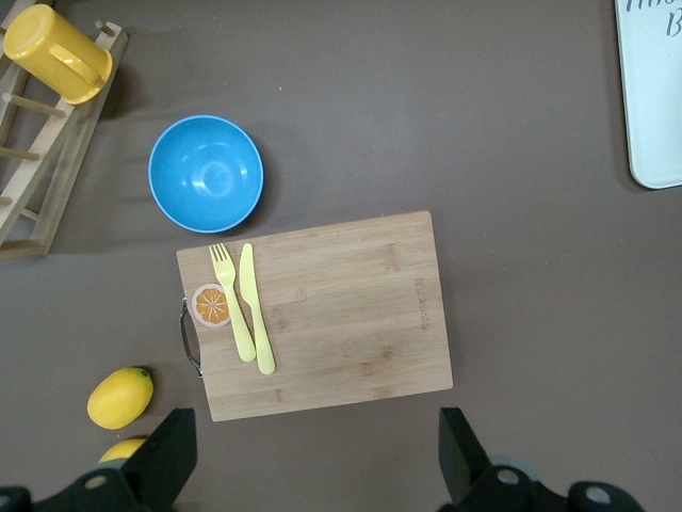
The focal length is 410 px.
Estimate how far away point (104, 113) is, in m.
0.521
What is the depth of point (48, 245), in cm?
53.6
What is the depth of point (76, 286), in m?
0.549
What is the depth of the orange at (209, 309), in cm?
52.4
